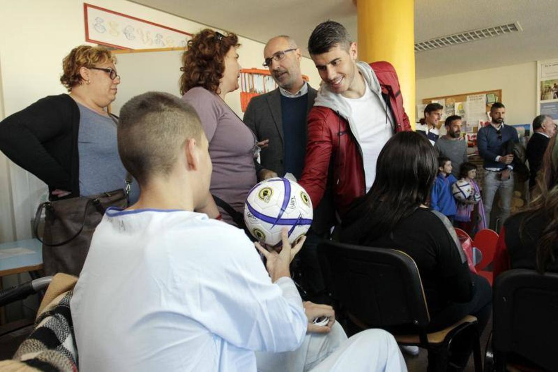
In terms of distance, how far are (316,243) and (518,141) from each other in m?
5.52

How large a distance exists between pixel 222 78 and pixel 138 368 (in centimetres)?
140

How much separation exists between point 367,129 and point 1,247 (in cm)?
262

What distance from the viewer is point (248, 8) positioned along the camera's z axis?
4500mm

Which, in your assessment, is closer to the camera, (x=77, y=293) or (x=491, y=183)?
(x=77, y=293)

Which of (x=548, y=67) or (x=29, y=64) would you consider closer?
(x=29, y=64)

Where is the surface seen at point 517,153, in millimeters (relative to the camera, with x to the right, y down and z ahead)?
(3724, -513, 6133)

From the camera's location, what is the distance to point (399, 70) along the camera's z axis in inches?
162

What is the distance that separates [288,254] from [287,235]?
0.17 meters

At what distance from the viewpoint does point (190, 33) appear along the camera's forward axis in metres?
4.78

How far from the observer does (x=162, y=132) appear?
0.88m

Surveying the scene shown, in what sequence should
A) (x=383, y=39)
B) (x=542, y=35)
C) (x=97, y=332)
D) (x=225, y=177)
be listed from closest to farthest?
(x=97, y=332), (x=225, y=177), (x=383, y=39), (x=542, y=35)

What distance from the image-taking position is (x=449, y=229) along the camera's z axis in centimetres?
146

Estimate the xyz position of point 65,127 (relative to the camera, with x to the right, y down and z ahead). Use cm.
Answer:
(-100, -28, 183)

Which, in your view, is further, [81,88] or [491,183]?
[491,183]

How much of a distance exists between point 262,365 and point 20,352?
664mm

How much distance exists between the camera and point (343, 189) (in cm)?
210

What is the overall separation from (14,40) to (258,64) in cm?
324

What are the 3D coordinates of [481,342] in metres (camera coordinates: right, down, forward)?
(1.27, 0.98, 2.46)

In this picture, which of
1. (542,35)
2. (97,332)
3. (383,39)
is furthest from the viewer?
(542,35)

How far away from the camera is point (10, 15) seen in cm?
318

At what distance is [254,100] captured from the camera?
2463 mm

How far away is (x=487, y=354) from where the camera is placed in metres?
1.32
